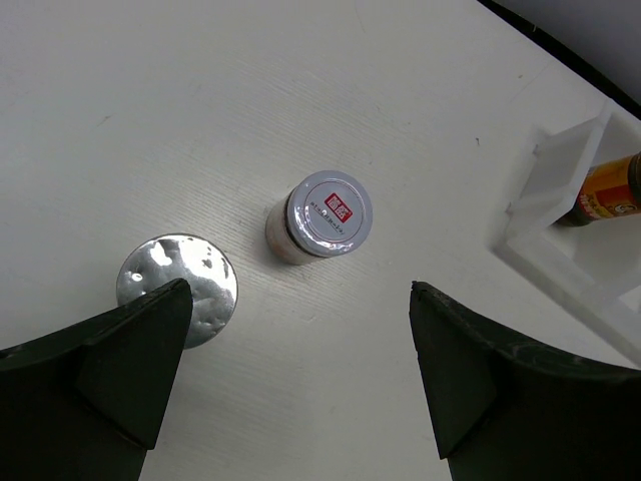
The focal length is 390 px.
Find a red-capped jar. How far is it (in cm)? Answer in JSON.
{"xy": [605, 190], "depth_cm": 39.2}
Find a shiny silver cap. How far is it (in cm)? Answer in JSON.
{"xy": [213, 291], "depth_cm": 19.7}
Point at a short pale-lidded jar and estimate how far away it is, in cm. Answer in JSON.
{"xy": [329, 212], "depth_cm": 27.2}
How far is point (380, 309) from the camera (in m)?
0.38
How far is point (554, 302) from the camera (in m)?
0.45
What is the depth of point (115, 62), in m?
0.33
